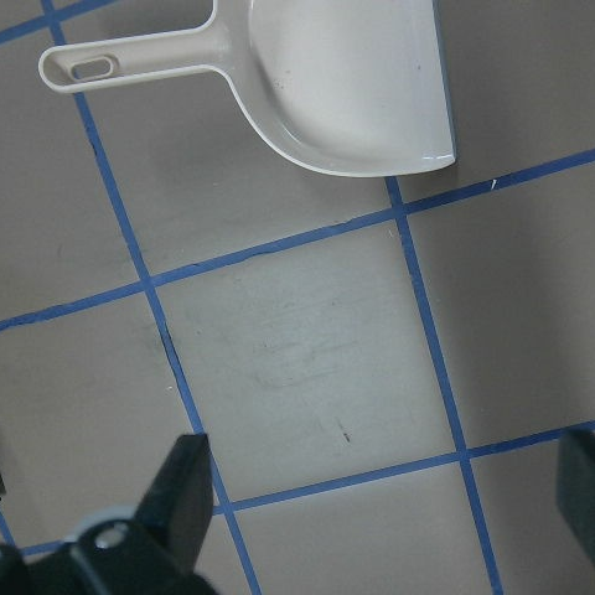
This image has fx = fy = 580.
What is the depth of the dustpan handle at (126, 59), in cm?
40.0
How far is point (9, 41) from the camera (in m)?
0.494
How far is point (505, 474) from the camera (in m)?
0.546
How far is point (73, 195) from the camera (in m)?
0.519
